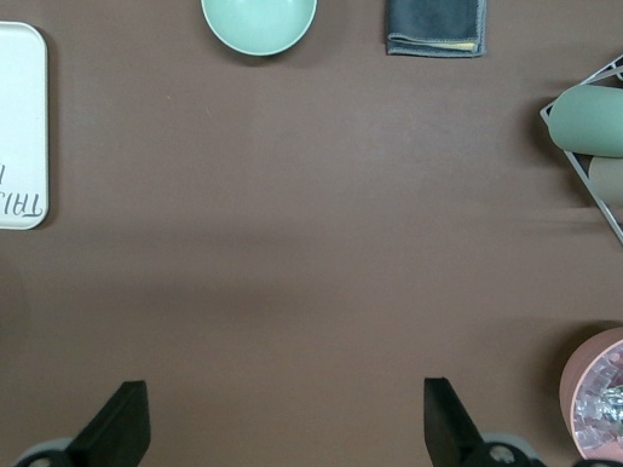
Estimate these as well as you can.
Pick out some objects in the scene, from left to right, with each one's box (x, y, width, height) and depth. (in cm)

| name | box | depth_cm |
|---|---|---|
| clear ice cube | [575, 427, 29, 23] | 57.1 |
| clear ice cube | [575, 393, 33, 27] | 57.0 |
| clear ice cube | [581, 371, 32, 25] | 56.9 |

